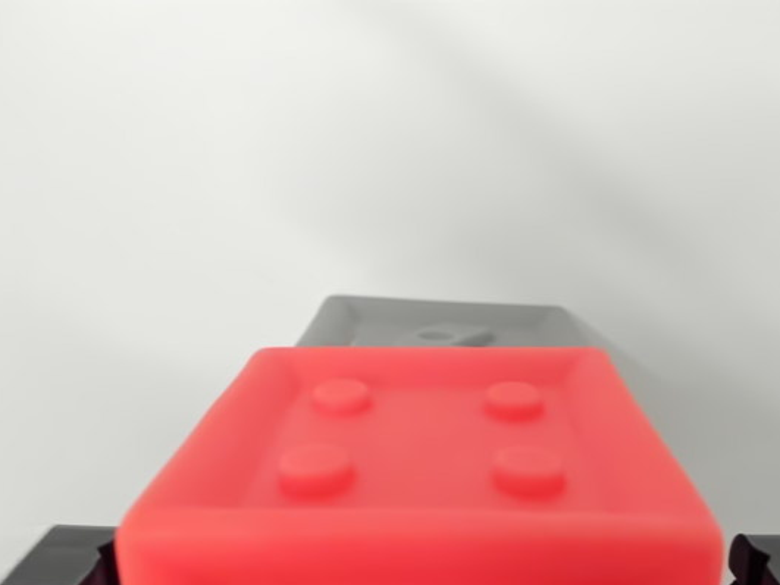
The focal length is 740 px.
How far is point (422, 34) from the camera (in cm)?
15.1
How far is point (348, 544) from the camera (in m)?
0.068
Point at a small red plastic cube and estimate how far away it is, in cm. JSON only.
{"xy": [384, 525], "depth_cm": 6.9}
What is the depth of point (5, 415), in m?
0.174
